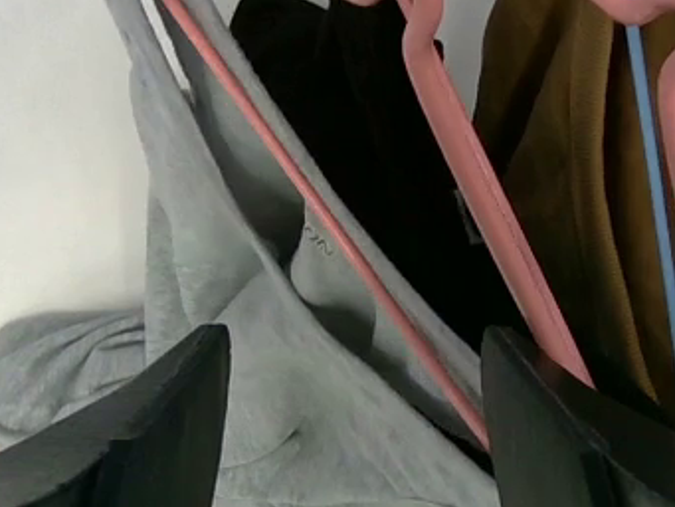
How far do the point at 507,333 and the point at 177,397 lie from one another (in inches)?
2.27

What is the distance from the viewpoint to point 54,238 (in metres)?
0.511

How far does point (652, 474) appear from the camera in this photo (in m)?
0.076

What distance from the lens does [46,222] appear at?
1.682 ft

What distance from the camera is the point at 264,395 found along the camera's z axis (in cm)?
38.7

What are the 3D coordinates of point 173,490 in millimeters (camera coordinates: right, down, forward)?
(-22, 32, 107)

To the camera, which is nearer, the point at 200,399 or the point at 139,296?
the point at 200,399

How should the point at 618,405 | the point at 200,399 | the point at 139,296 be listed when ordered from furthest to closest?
the point at 139,296 → the point at 200,399 → the point at 618,405

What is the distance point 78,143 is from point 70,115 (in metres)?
0.020

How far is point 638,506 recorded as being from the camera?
6.8 cm

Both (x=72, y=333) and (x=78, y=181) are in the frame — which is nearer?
(x=72, y=333)

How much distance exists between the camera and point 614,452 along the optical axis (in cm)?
8.3

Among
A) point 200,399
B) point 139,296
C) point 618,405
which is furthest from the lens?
point 139,296

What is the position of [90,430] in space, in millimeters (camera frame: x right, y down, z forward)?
(-29, 21, 93)

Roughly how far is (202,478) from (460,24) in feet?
1.578

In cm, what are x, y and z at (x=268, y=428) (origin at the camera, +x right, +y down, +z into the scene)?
(-3.6, 9.1, 40.7)

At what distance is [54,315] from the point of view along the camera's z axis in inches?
19.73

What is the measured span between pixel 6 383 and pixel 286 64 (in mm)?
261

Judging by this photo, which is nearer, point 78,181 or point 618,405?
point 618,405

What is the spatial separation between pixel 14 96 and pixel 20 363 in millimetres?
185

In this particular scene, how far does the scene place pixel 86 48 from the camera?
533mm

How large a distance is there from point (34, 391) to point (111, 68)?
0.221m

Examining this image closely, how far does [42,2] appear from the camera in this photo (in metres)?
0.537
